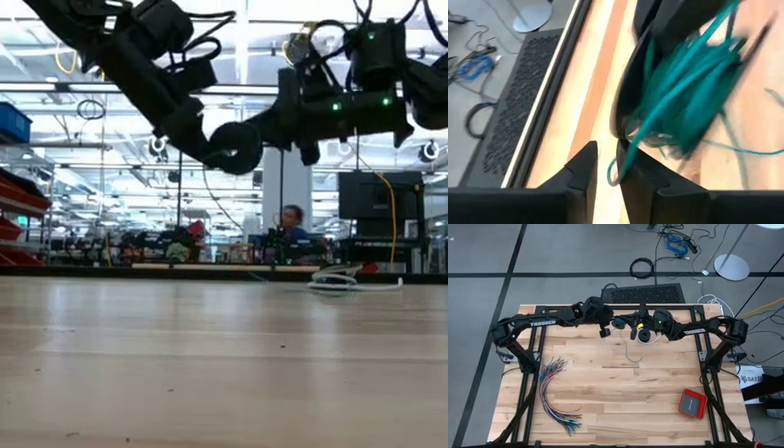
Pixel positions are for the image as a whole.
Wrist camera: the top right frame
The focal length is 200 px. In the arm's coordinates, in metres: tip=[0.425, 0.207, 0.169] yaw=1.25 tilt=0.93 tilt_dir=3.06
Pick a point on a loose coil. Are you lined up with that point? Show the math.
Loose coil: at (689, 93)
Spot straight below the gripper: (642, 196)
Error right in the picture ≈ 0.040 m
Error up in the picture ≈ 0.009 m
Picture right, in the arm's axes = (cos(yaw), sin(yaw)) = (cos(1.25), sin(1.25)) = (0.315, 0.949)
Picture up, in the arm's axes = (-sin(yaw), cos(yaw)) = (-0.949, 0.315)
Move = error right × picture right + error up × picture up = 0.040 × (0.315, 0.949) + 0.009 × (-0.949, 0.315) = (0.004, 0.041) m
New position = tip + move = (0.425, 0.207) + (0.004, 0.041) = (0.429, 0.248) m
Distance to move = √(0.004² + 0.041²) = 0.041 m
Lined up (within 0.02 m)? 0.041 ≥ 0.02, so no
